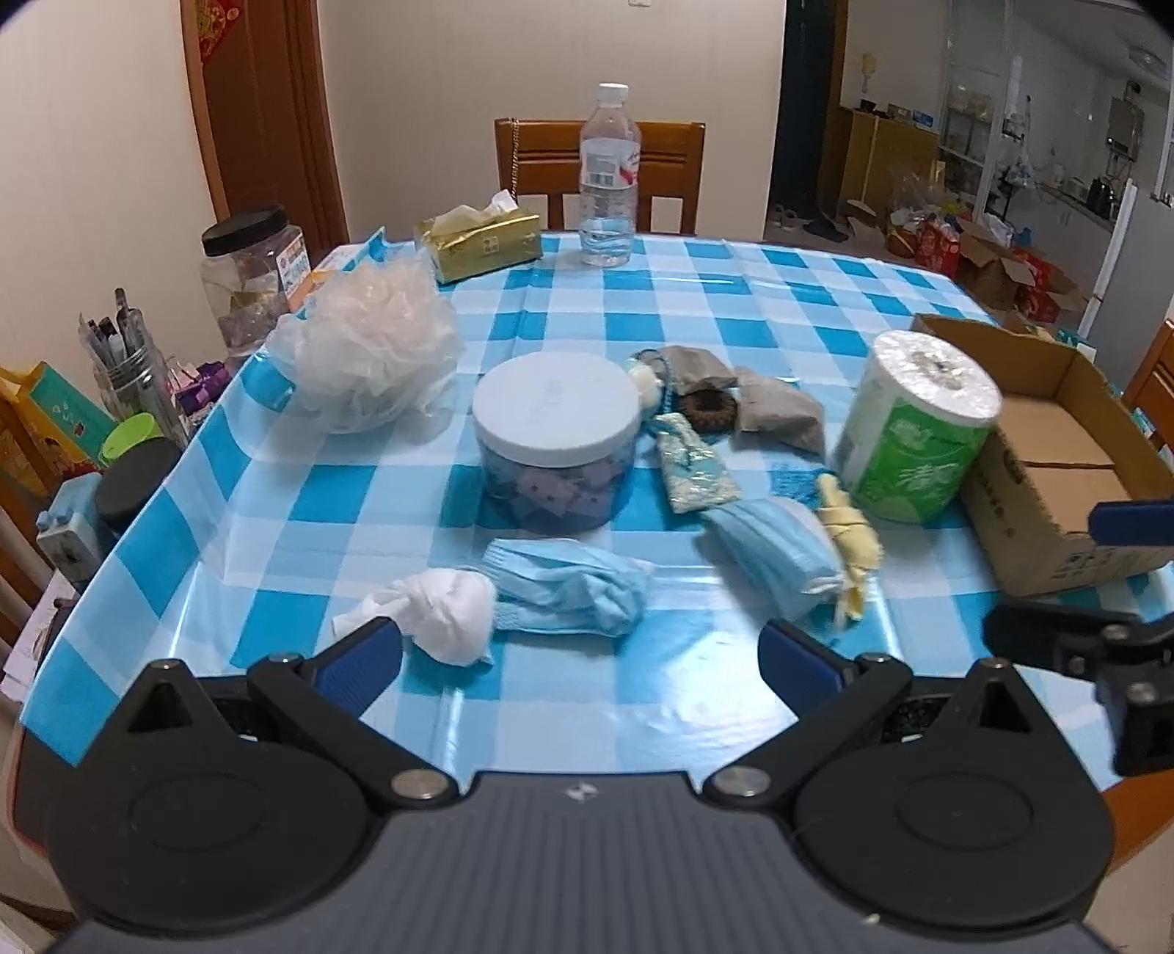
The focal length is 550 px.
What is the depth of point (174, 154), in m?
0.86
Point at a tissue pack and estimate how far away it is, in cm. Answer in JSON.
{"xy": [507, 240], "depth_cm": 57.7}
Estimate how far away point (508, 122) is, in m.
0.82
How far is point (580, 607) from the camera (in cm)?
26.7
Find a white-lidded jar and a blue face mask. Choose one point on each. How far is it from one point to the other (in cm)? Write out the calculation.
White-lidded jar: at (556, 419), depth ≈ 29.4 cm
Blue face mask: at (556, 588), depth ≈ 27.0 cm
Difference across the image ≈ 8.7 cm
Depth difference = 29.4 - 27.0 = 2.4 cm
Straight-line distance = sqrt(difference across the image^2 + depth difference^2) = sqrt(8.7^2 + 2.4^2) = 9.0 cm
